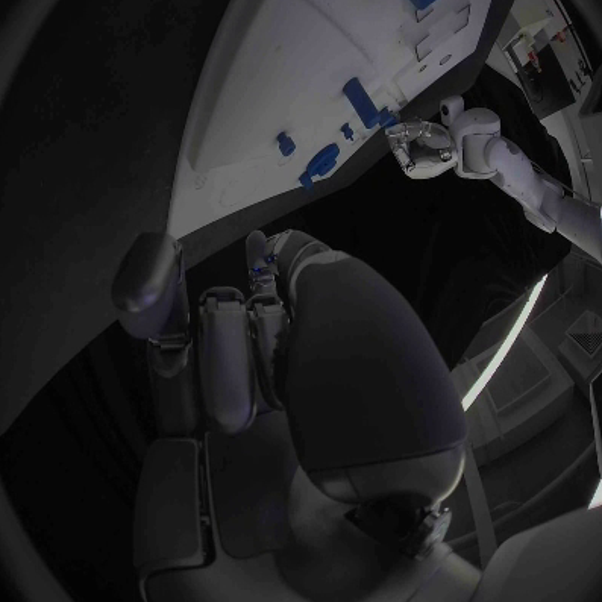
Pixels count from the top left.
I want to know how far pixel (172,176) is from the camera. 11.7 cm
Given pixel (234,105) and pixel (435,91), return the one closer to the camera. pixel (234,105)
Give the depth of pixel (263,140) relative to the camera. 12.9 cm
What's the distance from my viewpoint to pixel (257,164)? 18.0 cm
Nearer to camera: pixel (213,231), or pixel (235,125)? pixel (235,125)
